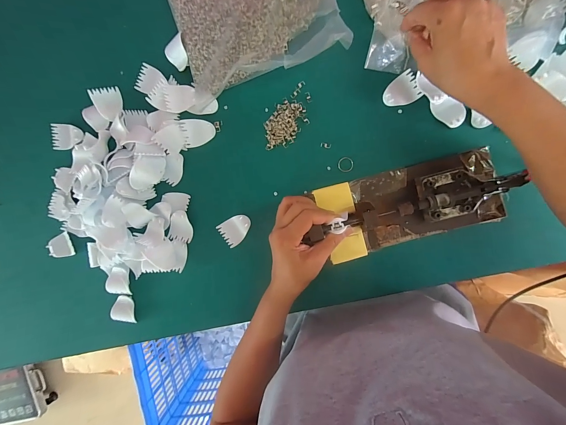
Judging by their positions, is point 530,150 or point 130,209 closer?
point 530,150

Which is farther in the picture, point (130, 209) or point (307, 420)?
point (130, 209)

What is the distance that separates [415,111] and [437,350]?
29.3cm

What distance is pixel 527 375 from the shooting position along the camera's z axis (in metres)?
0.24

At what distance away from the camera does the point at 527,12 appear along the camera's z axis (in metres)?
0.33

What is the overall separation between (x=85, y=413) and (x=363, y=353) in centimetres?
180.0

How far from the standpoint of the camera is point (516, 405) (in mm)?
188

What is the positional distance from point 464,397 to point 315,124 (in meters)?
0.33

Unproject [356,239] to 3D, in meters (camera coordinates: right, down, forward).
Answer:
(0.103, 0.038, 0.372)

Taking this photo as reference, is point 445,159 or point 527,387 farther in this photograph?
point 445,159

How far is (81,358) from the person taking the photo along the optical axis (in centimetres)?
106.4

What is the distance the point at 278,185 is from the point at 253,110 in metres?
0.12

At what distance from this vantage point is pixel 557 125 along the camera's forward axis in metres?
0.24

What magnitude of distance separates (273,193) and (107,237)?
24.7 cm

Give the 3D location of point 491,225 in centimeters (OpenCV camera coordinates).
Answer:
(33.1, 2.1, 42.1)

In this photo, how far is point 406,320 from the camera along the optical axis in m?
0.29

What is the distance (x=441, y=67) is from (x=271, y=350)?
39.2 cm

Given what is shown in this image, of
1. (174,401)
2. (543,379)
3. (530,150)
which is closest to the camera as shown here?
(543,379)

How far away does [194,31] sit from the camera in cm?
36.4

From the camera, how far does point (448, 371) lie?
0.723 ft

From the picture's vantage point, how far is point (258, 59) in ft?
1.22

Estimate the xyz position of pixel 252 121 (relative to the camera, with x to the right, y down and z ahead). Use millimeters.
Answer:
(-44, -133, 387)

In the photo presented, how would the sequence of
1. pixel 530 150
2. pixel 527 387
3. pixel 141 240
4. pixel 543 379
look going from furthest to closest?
pixel 141 240, pixel 530 150, pixel 543 379, pixel 527 387
